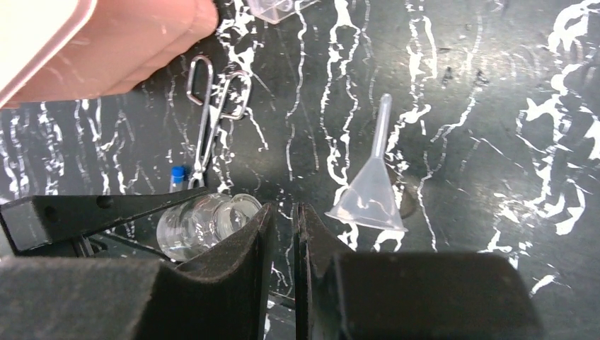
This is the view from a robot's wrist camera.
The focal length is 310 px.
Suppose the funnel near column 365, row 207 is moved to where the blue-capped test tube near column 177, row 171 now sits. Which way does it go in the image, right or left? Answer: left
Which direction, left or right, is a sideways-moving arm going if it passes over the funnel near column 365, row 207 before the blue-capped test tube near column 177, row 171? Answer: left
